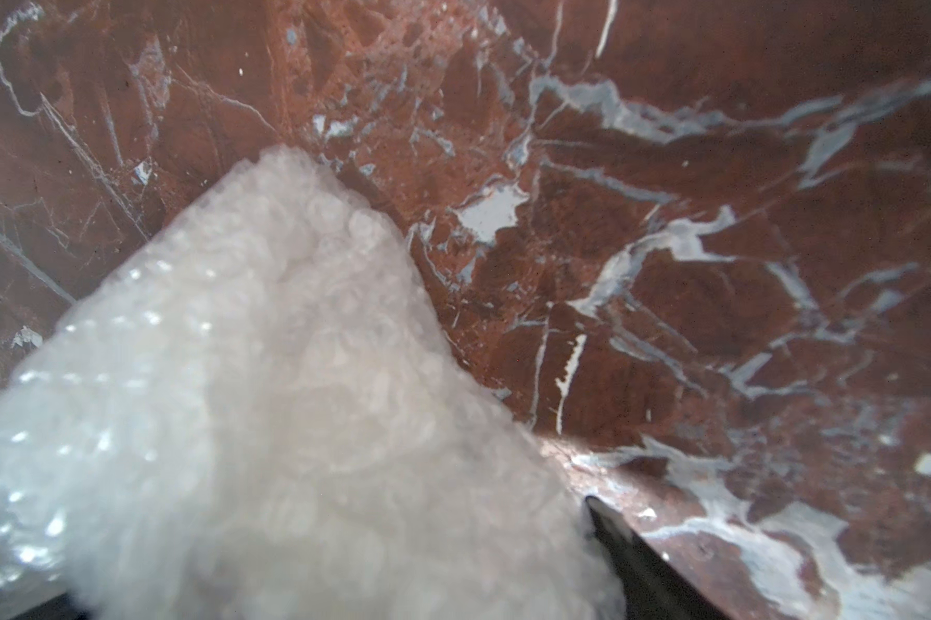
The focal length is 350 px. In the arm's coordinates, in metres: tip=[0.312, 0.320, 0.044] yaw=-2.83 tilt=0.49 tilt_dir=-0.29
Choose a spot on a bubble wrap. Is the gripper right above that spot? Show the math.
Bubble wrap: at (235, 504)
Where the gripper would land: (462, 439)
Offset right in the picture ≈ -0.028 m
Offset up in the picture ≈ 0.016 m (measured parallel to the ground, though from here the point appears below the landing spot)
Picture right, in the arm's axes = (cos(yaw), sin(yaw)) = (cos(-2.83), sin(-2.83)) = (-0.952, -0.307)
Picture up, in the arm's axes = (-sin(yaw), cos(yaw)) = (0.307, -0.952)
Move = offset right × picture right + offset up × picture up = -0.028 × (-0.952, -0.307) + 0.016 × (0.307, -0.952) = (0.032, -0.007) m
Target = tip + move = (0.312, 0.320) + (0.032, -0.007) = (0.344, 0.313) m
Length of the move = √(0.032² + (-0.007)²) = 0.033 m
Lined up (within 0.02 m)? 0.033 ≥ 0.02, so no
